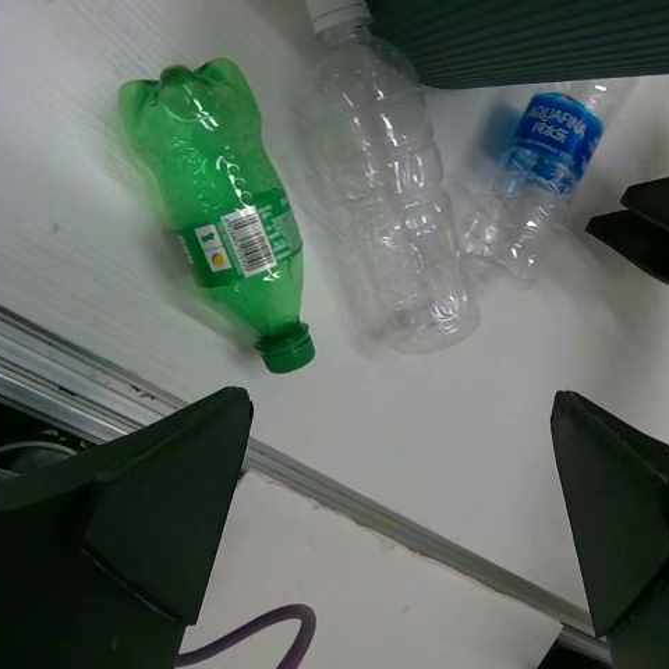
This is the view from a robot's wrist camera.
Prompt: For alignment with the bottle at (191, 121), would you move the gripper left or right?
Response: left

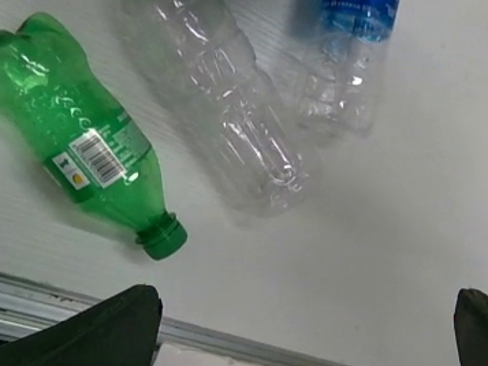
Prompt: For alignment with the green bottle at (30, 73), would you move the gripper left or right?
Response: left

